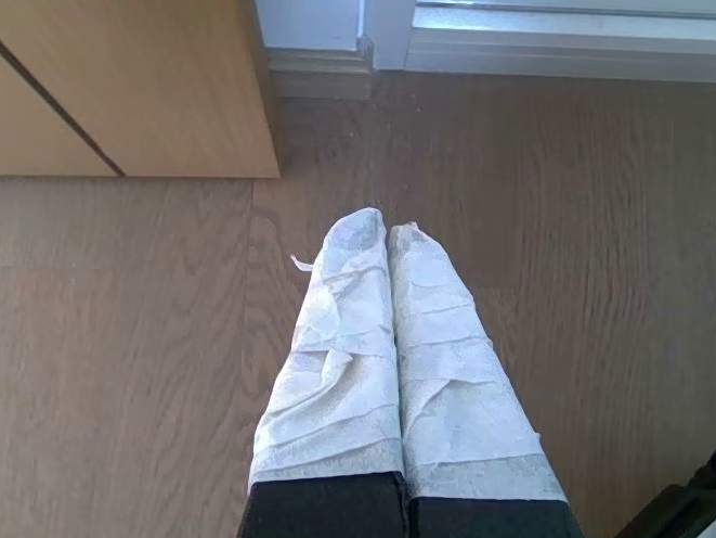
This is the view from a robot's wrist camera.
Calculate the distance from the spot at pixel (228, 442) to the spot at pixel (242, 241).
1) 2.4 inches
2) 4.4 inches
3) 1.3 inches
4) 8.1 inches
4
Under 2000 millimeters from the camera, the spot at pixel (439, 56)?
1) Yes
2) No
1
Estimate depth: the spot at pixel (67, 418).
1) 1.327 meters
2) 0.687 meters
2
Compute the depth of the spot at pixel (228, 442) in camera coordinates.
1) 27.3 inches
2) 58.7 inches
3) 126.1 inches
1
